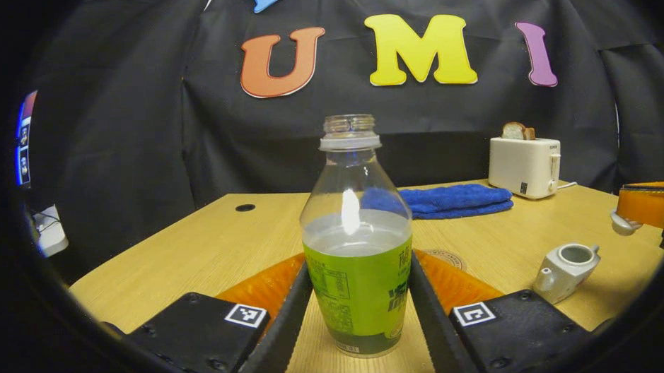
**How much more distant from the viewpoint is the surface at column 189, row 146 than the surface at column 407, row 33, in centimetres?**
The difference in camera distance, the surface at column 189, row 146 minus the surface at column 407, row 33, is 16.7 cm.

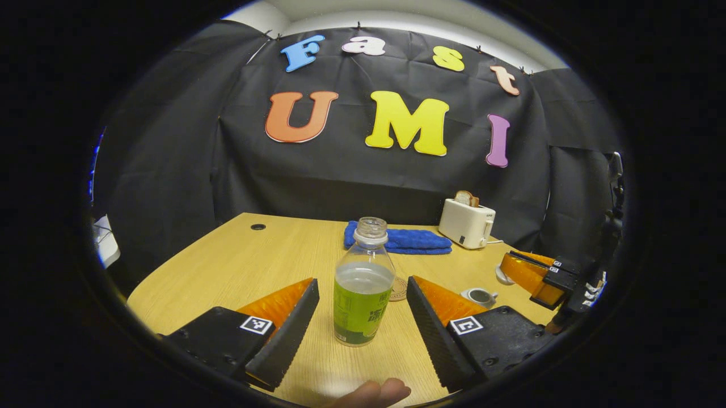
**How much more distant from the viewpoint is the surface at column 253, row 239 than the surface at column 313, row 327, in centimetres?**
The difference in camera distance, the surface at column 253, row 239 minus the surface at column 313, row 327, is 24.3 cm.

